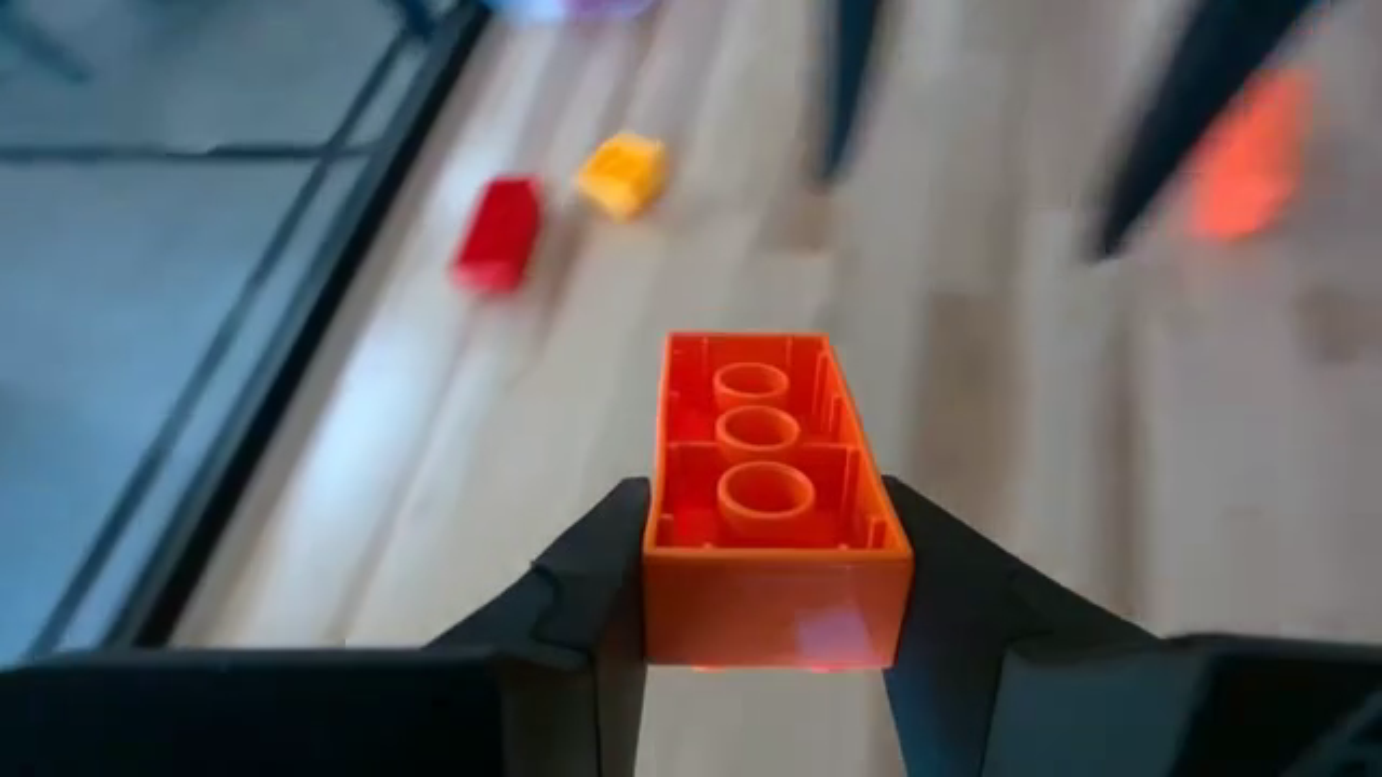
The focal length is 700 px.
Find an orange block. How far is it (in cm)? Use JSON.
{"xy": [774, 538], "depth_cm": 9.1}
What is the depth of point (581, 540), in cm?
8.2
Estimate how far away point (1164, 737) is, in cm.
4.7
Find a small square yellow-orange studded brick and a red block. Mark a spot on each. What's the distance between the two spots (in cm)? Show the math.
Small square yellow-orange studded brick: pixel (620, 180), depth ≈ 37.2 cm
Red block: pixel (486, 268), depth ≈ 36.3 cm
Offset across the image ≈ 8.4 cm
Depth offset = 37.2 - 36.3 = 0.9 cm
Distance = sqrt(offset across the image^2 + depth offset^2) = sqrt(8.4^2 + 0.9^2) = 8.4 cm
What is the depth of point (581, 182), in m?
0.380
